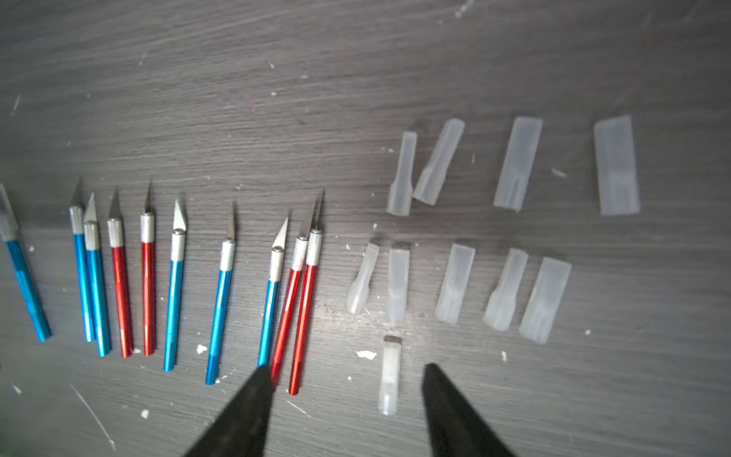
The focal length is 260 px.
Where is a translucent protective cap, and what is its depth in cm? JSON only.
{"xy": [463, 253], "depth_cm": 14.0}
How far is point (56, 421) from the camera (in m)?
0.30
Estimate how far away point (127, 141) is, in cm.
19.4
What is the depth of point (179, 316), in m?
0.21
